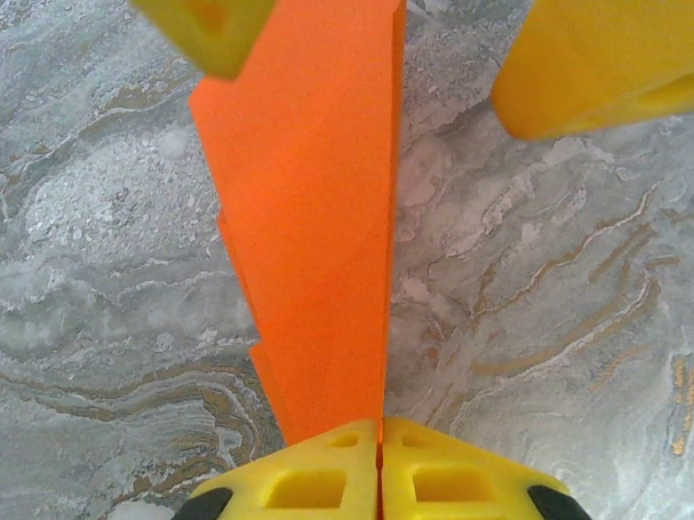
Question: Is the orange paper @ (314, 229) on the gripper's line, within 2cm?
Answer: nope

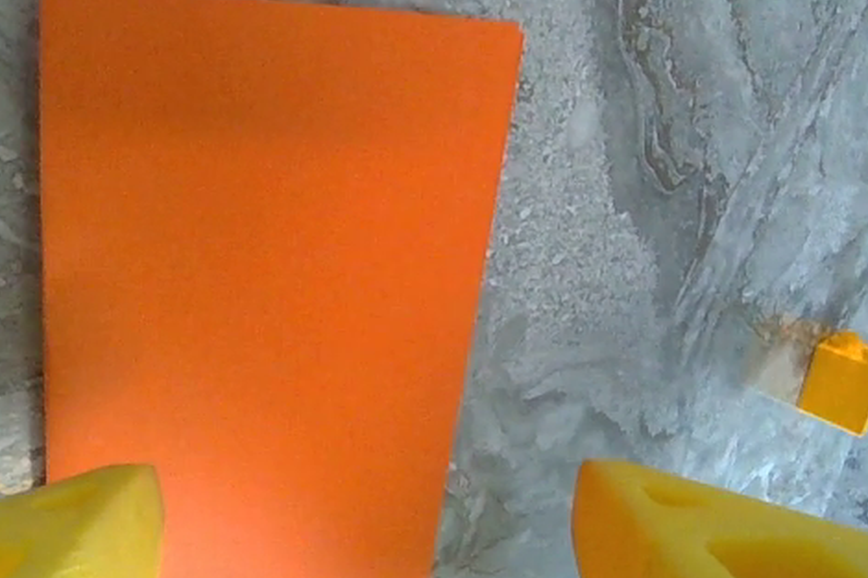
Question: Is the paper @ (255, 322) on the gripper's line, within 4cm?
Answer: yep

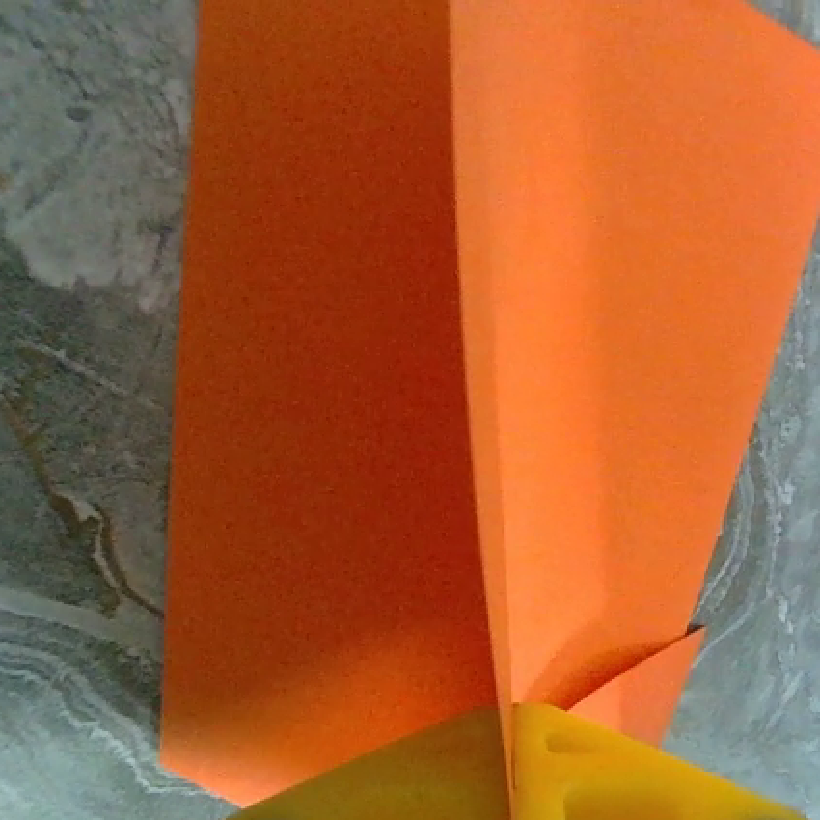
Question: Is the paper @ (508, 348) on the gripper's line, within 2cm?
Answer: nope

